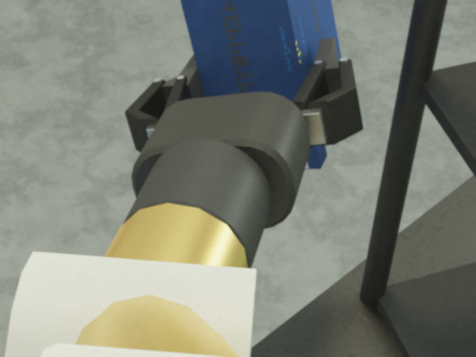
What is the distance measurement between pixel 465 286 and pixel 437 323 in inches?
1.77

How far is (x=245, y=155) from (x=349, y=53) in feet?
5.272

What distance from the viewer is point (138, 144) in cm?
63.5

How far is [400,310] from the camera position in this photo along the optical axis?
0.838 meters

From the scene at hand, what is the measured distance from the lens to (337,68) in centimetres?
62.5

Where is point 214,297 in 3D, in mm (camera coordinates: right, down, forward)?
(-9, 46, 416)

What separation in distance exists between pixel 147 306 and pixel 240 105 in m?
0.198

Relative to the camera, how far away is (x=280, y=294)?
5.578 feet

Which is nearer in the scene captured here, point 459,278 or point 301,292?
point 459,278

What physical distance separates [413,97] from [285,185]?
0.181 meters

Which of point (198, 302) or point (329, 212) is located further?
point (329, 212)

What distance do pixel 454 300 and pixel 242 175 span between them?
0.379m

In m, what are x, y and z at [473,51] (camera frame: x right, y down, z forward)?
(0.463, -0.250, 2.126)

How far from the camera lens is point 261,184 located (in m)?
0.532

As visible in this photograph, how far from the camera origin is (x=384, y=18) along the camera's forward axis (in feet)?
7.188

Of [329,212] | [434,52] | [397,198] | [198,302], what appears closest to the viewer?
[198,302]

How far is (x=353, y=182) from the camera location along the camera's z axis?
187.2 centimetres

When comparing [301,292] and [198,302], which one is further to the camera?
[301,292]

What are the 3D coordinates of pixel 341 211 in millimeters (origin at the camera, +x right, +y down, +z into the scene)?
(175, 56, 1824)

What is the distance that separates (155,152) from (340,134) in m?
0.109

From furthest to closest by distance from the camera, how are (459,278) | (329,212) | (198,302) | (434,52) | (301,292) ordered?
(329,212), (301,292), (459,278), (434,52), (198,302)

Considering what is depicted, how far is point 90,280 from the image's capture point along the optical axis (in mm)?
419

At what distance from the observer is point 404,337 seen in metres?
0.821
